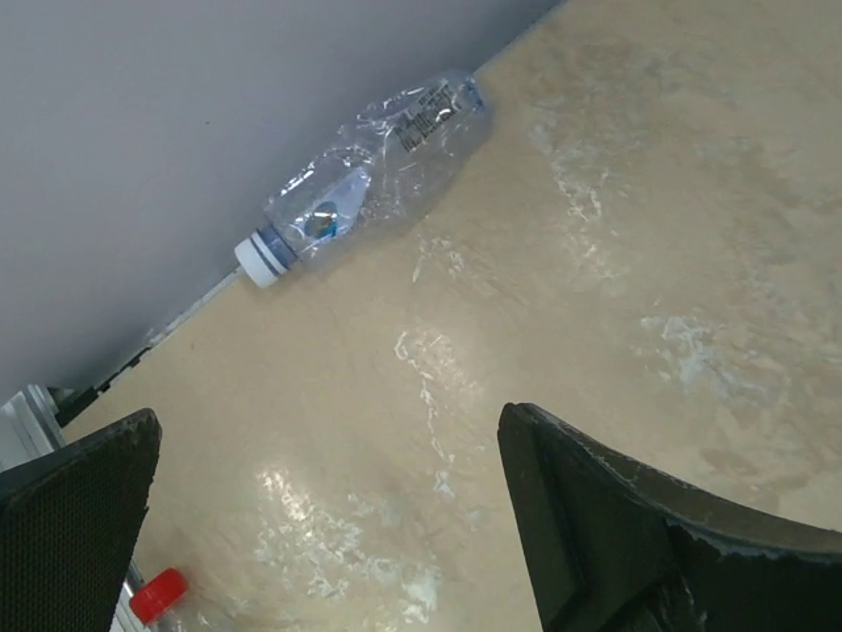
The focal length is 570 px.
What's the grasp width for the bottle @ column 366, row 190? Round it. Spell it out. eight centimetres
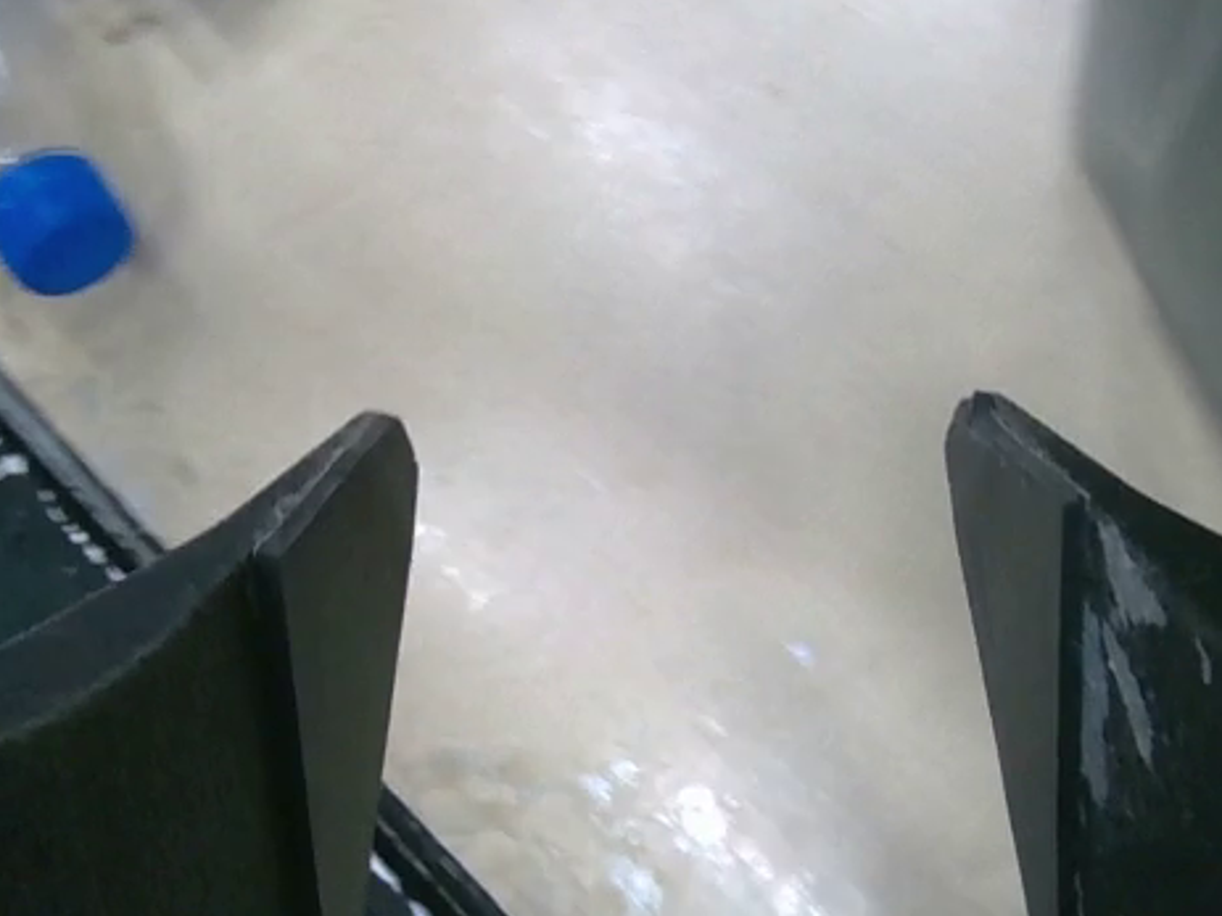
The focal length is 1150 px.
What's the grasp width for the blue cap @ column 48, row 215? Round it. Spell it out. four centimetres
